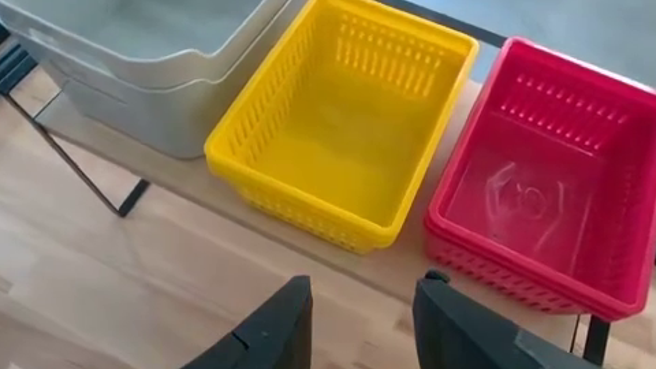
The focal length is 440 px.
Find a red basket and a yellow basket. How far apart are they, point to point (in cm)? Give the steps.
Red basket: at (556, 194), depth ≈ 30.7 cm
Yellow basket: at (343, 114), depth ≈ 32.9 cm
Difference across the image ≈ 15.9 cm
Depth difference = 32.9 − 30.7 = 2.2 cm
Distance = √(difference across the image² + depth difference²) = √(15.9² + 2.2²) = 16.1 cm
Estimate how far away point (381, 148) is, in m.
0.32
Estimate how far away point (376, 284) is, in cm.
29.1
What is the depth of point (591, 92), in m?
0.29
